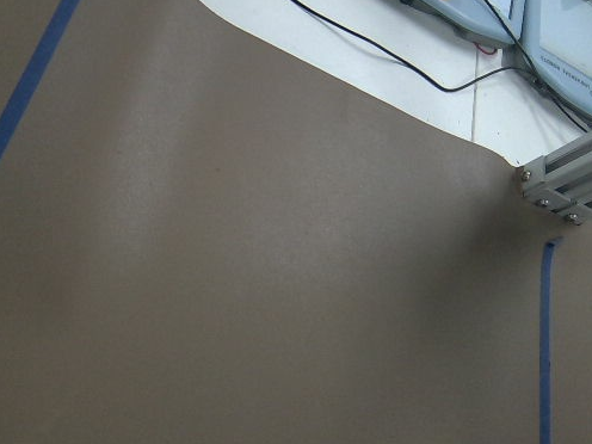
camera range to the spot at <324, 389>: 33.0 centimeters
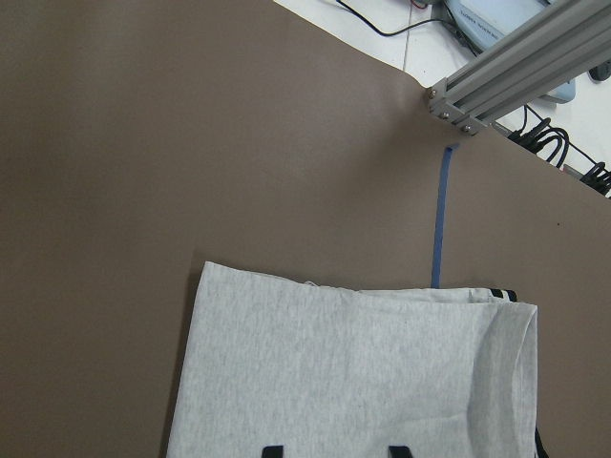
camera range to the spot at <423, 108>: 46.7 centimeters
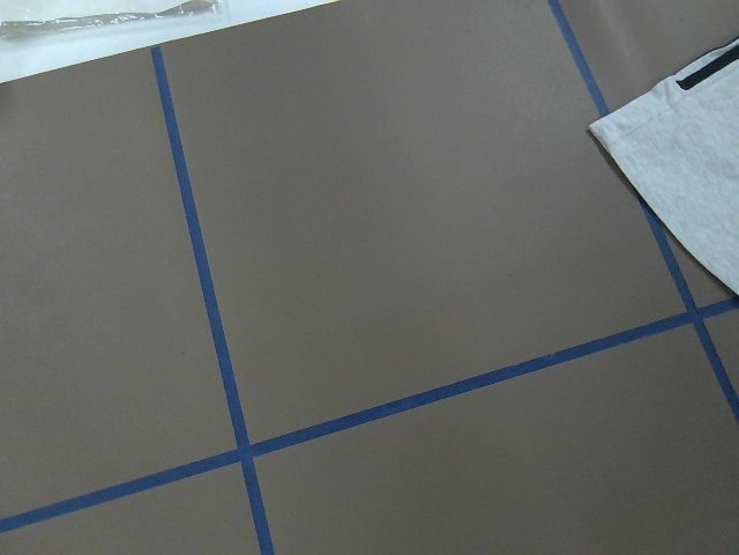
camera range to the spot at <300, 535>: 42.2 centimeters
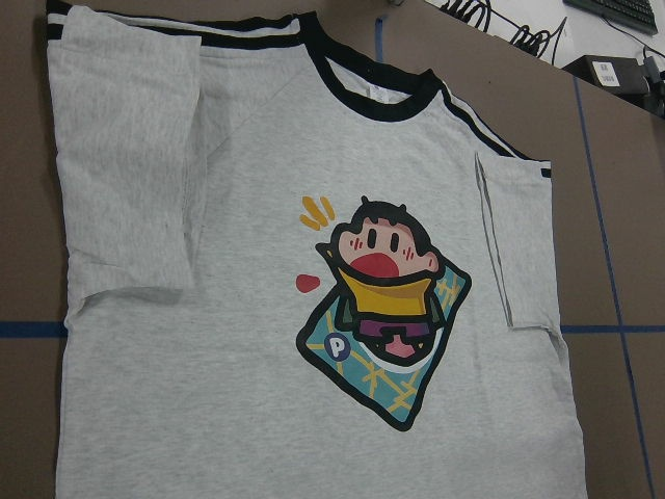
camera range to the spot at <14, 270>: 30.2 centimeters
